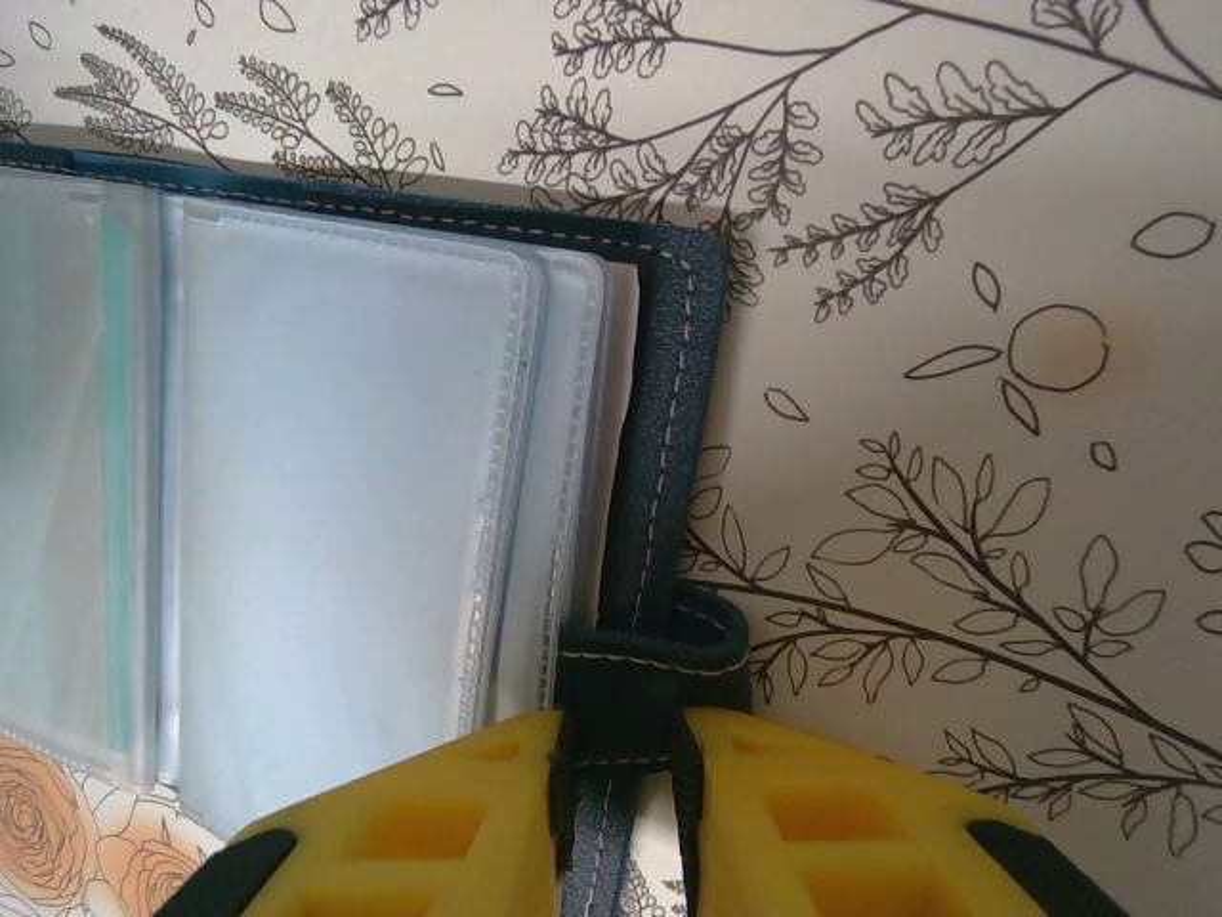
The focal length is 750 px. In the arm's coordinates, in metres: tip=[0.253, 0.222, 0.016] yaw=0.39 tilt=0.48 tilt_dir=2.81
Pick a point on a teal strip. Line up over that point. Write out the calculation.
Teal strip: at (117, 237)
Going straight down, the gripper lands at: (626, 742)
Error right in the image ≈ -0.073 m
Error up in the image ≈ 0.065 m
Image right, in the arm's axes = (cos(yaw), sin(yaw)) = (cos(0.39), sin(0.39)) = (0.925, 0.380)
Image up, in the arm's axes = (-sin(yaw), cos(yaw)) = (-0.380, 0.925)
Move = error right × image right + error up × image up = -0.073 × (0.925, 0.380) + 0.065 × (-0.380, 0.925) = (-0.092, 0.032) m
New position = tip + move = (0.253, 0.222) + (-0.092, 0.032) = (0.161, 0.254) m
Length of the move = √((-0.092)² + 0.032²) = 0.097 m
Lined up before moving (within 0.02 m)? 0.097 ≥ 0.02, so no
